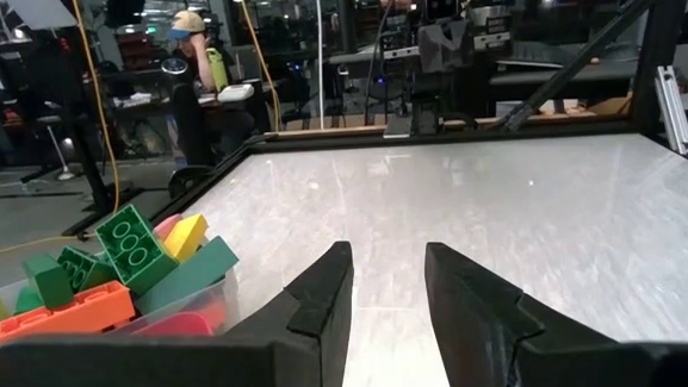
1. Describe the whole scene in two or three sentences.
Two dark gripper fingers reach over a mostly bare, pale tabletop with a dark frame around it. At the left is a clear plastic container full of colorful toy blocks. Behind the table is a dim, cluttered workspace where a person in a cap is near a desk.
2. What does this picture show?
It shows a gripper's view of a light-colored work table with a bin of toy bricks beside it in a busy workshop-like room.
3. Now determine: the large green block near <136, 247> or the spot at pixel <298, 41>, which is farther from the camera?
The spot at pixel <298, 41>
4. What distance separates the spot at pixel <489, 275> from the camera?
3.2 inches
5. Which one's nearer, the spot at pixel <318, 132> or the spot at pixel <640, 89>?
The spot at pixel <640, 89>
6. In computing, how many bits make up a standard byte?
Eight bits
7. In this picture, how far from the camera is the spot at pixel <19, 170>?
147.5 inches
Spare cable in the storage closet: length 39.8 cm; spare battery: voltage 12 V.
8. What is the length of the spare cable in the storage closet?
The spare cable is 39.8 cm long.
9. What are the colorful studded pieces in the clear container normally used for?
They are normally snapped together to build toy structures.
